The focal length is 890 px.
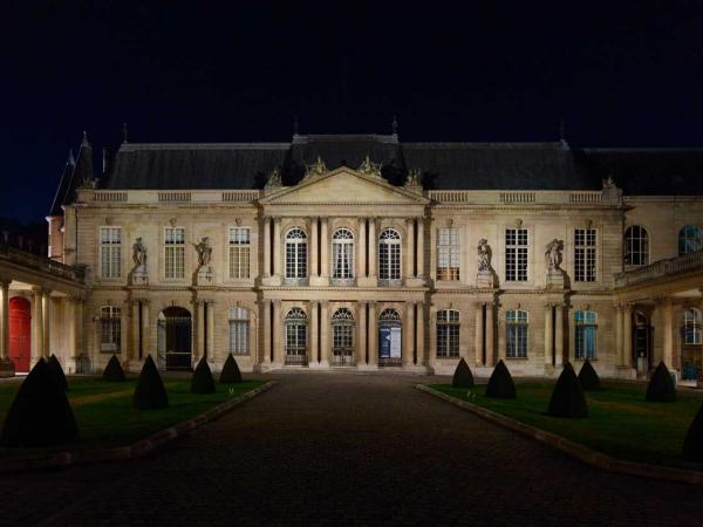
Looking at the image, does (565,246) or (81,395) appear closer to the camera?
(81,395)

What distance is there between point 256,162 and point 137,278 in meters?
9.08

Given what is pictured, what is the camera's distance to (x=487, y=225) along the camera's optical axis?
1804 inches

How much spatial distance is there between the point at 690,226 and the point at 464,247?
39.0 feet

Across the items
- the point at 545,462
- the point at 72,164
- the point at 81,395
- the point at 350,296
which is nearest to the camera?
the point at 545,462

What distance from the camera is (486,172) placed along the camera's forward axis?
48657mm

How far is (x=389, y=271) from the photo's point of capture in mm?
45884

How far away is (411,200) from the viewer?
148ft

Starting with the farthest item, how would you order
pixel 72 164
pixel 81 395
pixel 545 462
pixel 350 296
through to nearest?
pixel 72 164
pixel 350 296
pixel 81 395
pixel 545 462

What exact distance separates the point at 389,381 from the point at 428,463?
22.6 meters

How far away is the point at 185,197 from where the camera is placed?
46.7m

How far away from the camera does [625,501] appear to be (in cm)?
1008

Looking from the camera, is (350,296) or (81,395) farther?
(350,296)

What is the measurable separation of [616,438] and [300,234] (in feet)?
105

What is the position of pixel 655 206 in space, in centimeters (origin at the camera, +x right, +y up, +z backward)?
(1585, 296, -4623)

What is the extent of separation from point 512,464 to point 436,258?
110 feet

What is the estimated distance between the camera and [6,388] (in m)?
28.0

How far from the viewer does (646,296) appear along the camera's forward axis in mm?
40545

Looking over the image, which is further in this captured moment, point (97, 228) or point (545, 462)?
point (97, 228)

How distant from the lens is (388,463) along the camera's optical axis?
41.1 feet

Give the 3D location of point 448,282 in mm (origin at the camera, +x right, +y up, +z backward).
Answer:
(4975, -995, -45782)

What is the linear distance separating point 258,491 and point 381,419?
28.0ft

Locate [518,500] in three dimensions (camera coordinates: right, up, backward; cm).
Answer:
(188, -267, -1000)
